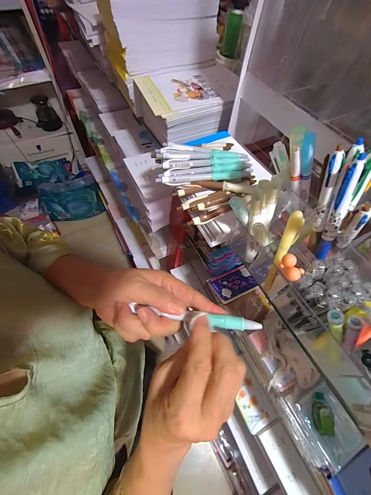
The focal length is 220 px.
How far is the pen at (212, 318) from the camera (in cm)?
21.4
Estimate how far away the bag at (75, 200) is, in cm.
153.6
